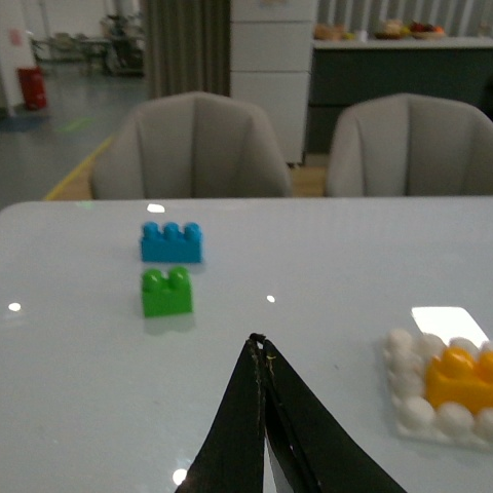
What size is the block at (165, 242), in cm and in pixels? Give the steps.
True span: about 9.1 cm
Endpoints: (141, 242), (201, 242)
Span in the image = 201 - 141 = 60 px
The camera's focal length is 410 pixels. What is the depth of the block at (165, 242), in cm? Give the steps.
Distance from the camera = focal length * true span / span in the image = 410 * 9.1 / 60 = 62.2 cm
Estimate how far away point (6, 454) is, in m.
0.36
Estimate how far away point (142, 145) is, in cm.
101.8
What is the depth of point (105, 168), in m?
0.99
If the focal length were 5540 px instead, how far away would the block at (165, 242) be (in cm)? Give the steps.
Distance from the camera = focal length * true span / span in the image = 5540 * 9.1 / 60 = 840.2 cm
